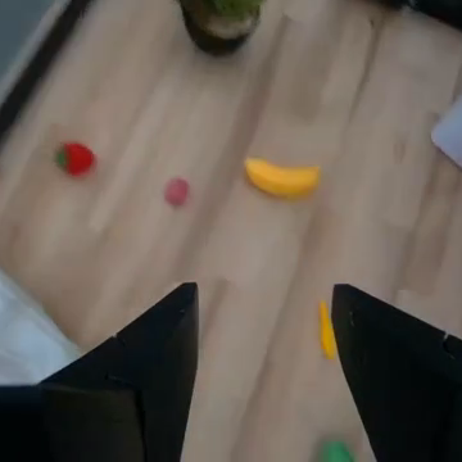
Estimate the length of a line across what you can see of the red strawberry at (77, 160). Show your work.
Real size ≈ 3.8 cm
Opposite edges: (63, 145), (87, 170)
Size in pixels = √((87 − 63)² + (170 − 145)²) = 35 px
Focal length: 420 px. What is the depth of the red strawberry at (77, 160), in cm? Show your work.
Depth = focal length × real size ÷ size in pixels = 420 × 3.8 ÷ 35 = 45.6 cm
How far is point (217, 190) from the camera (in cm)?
52.5
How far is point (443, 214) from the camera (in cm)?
56.6
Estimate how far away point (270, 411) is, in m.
0.47
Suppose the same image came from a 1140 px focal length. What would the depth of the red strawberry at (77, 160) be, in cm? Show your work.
Depth = focal length × real size ÷ size in pixels = 1140 × 3.8 ÷ 35 = 123.8 cm
